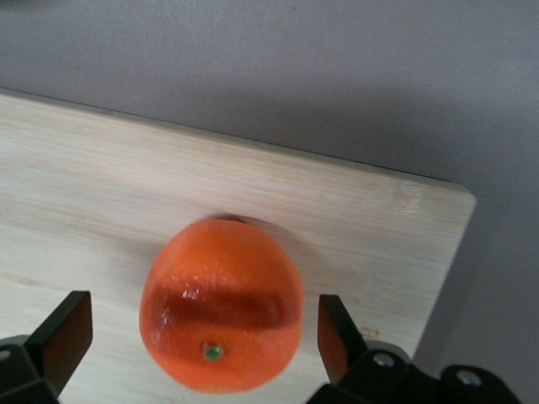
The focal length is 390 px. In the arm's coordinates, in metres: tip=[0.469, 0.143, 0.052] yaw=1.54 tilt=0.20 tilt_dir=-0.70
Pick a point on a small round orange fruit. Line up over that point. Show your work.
Small round orange fruit: at (222, 306)
Spot straight below the gripper: (205, 315)
Gap right in the picture ≈ 0.009 m
Gap up in the picture ≈ 0.009 m
Picture right, in the arm's axes = (cos(yaw), sin(yaw)) = (cos(1.54), sin(1.54)) = (0.031, 1.000)
Picture up, in the arm's axes = (-sin(yaw), cos(yaw)) = (-1.000, 0.031)
Move = gap right × picture right + gap up × picture up = 0.009 × (0.031, 1.000) + 0.009 × (-1.000, 0.031) = (-0.009, 0.009) m
Goal = tip + move = (0.469, 0.143) + (-0.009, 0.009) = (0.460, 0.152) m
Length of the move = √((-0.009)² + 0.009²) = 0.013 m
Lined up before moving (within 0.02 m)? 0.013 < 0.02, so yes
